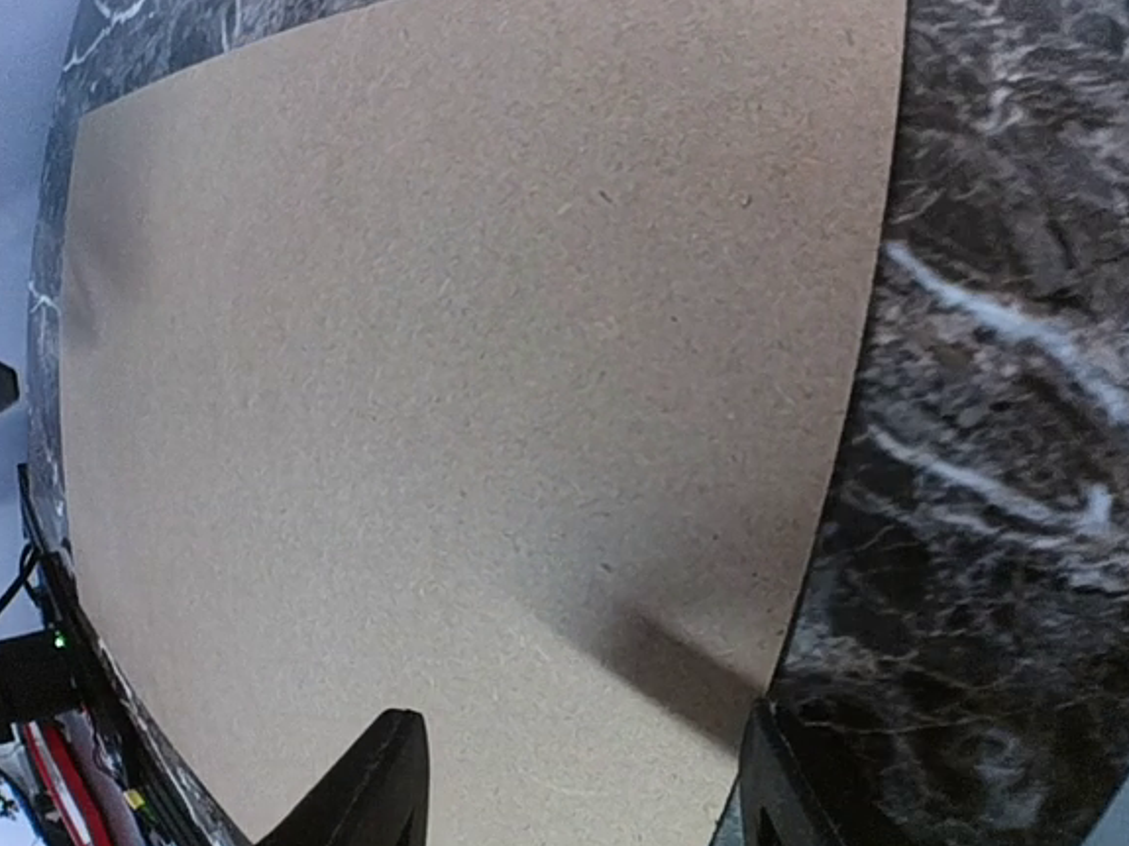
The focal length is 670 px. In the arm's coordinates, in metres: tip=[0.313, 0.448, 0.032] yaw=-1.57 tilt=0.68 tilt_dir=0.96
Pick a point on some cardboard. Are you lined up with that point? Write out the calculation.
Cardboard: at (468, 283)
Spot straight below the gripper: (638, 699)
Gap right in the picture ≈ -0.035 m
Gap up in the picture ≈ 0.072 m
Picture right, in the arm's axes = (cos(yaw), sin(yaw)) = (cos(-1.57), sin(-1.57)) = (0.001, -1.000)
Picture up, in the arm's axes = (-sin(yaw), cos(yaw)) = (1.000, 0.001)
Move = gap right × picture right + gap up × picture up = -0.035 × (0.001, -1.000) + 0.072 × (1.000, 0.001) = (0.072, 0.035) m
Target = tip + move = (0.313, 0.448) + (0.072, 0.035) = (0.385, 0.483) m
Length of the move = √(0.072² + 0.035²) = 0.080 m
Lined up (within 0.02 m)? 0.080 ≥ 0.02, so no
